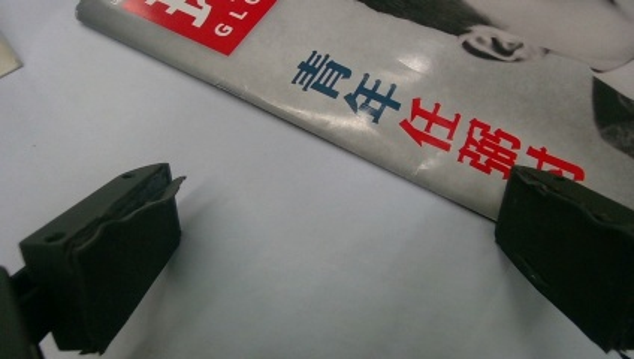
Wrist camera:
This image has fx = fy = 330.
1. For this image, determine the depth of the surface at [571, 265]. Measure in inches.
2.6 inches
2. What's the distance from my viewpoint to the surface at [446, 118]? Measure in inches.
4.3 inches
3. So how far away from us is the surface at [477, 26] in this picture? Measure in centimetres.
12.4 centimetres
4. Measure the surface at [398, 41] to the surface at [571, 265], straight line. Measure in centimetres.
9.1 centimetres
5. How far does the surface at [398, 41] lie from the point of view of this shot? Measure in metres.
0.121 metres
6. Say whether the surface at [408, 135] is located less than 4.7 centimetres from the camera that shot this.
no
